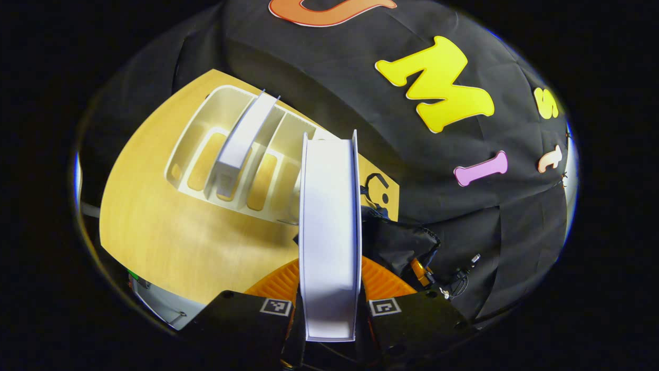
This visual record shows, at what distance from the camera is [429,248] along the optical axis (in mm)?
377

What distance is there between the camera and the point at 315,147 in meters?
0.12

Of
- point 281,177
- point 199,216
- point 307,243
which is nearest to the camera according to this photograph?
point 307,243

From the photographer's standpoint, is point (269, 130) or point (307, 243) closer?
point (307, 243)

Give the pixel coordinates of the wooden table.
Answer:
[167, 232]

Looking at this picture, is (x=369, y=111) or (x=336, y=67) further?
(x=369, y=111)

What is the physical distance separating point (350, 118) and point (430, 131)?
0.28m

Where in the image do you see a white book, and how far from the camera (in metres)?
(330, 227), 0.106 metres

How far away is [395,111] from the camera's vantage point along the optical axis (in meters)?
0.44

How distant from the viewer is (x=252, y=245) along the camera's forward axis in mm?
364

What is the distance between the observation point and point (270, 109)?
0.771ft

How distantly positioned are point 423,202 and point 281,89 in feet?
2.87

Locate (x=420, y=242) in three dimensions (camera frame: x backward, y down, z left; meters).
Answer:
(-0.394, 0.182, -0.258)

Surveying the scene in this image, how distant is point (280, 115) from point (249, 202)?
24.6 cm

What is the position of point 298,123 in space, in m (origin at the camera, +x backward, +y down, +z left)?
(-0.323, -0.148, 0.066)

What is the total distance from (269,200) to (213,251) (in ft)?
0.70

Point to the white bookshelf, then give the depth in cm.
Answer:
(204,148), 31.6 cm

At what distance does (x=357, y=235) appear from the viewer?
104 mm

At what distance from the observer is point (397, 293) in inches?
2.92

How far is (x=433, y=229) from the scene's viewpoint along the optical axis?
780mm
